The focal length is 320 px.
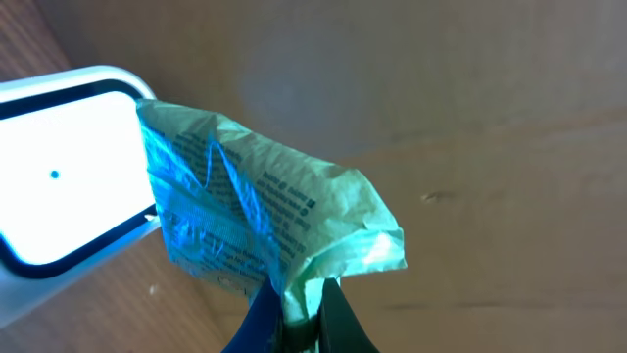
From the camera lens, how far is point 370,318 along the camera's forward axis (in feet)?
0.865

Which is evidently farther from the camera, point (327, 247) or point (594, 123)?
point (594, 123)

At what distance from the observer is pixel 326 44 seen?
185mm

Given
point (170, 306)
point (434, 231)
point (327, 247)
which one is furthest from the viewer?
point (170, 306)

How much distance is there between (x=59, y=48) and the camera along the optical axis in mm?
212

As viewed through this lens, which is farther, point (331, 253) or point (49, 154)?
point (49, 154)

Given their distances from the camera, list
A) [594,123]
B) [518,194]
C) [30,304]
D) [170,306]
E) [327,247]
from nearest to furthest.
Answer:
[327,247] < [30,304] < [594,123] < [518,194] < [170,306]

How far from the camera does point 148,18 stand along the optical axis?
0.694ft

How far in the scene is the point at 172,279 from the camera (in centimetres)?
26.5

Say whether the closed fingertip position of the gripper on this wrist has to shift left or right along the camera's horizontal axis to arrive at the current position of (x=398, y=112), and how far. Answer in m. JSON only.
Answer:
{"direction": "right", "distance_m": 0.052}

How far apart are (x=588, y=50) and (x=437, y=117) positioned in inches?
2.87

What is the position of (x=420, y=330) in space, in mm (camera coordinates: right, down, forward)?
(89, 126, 255)

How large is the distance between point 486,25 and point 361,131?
3.33 inches

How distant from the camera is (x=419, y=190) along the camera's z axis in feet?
0.670

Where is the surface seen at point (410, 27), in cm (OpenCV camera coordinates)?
(5.4, -7.9, 16.9)

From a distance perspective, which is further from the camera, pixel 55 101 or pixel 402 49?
pixel 402 49

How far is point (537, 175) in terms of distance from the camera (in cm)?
18.0

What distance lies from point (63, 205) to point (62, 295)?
3.65 inches

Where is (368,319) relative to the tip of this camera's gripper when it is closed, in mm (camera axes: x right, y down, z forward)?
(49, 86, 170)

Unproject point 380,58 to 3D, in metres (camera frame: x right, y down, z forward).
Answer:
(0.040, -0.066, 0.180)

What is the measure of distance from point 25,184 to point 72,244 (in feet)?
0.099

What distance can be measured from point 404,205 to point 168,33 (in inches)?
7.67

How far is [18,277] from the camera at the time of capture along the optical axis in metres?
0.122

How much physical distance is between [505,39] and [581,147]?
0.236 feet

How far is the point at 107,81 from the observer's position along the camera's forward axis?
14.8cm

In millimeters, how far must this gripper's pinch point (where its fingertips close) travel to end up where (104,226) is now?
109

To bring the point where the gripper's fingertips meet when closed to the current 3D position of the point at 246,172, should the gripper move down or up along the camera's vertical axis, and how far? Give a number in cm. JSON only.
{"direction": "up", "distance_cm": 3.6}
